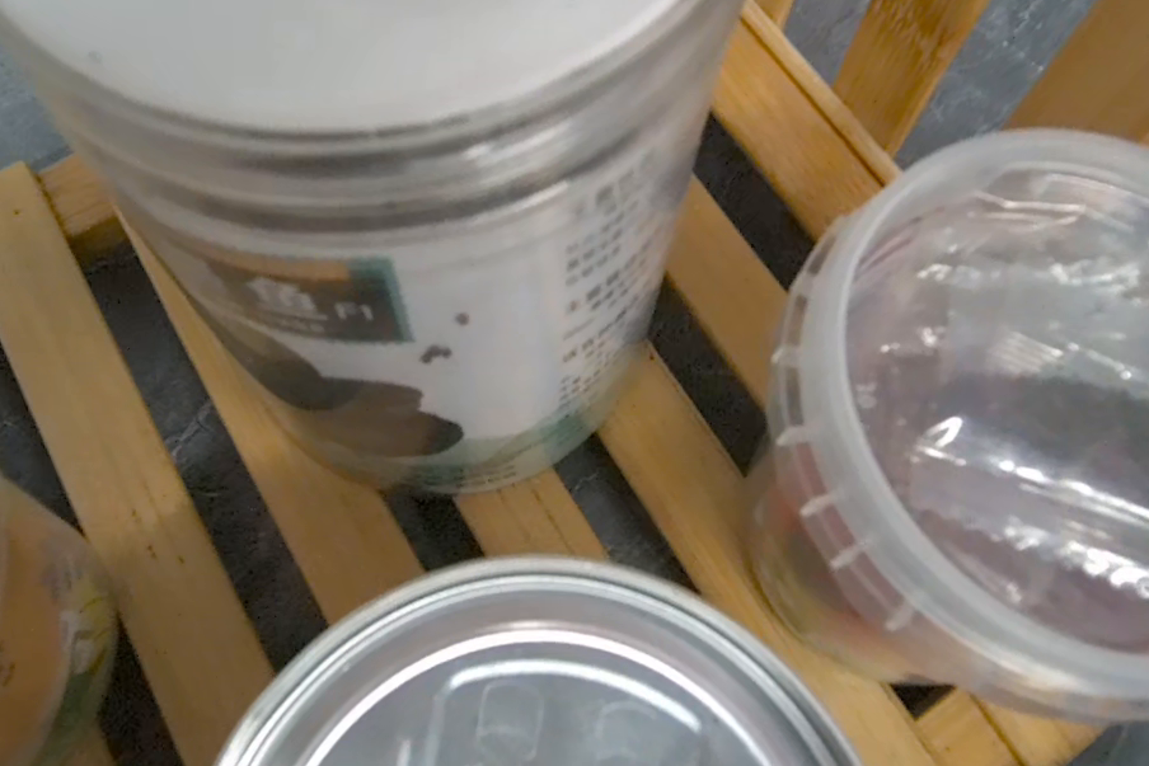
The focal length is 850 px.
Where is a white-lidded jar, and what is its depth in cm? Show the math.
Position in the image: (1073, 485)
Endpoints: (1023, 707), (1146, 148)
Size in pixels = √((1146 − 1023)² + (707 − 148)²) = 572 px
Real size ≈ 6.8 cm
Distance from the camera = focal length × real size / size in pixels = 850 × 6.8 / 572 = 10.1 cm
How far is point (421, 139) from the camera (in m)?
0.073
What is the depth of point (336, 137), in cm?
7.2
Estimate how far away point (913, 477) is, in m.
0.100
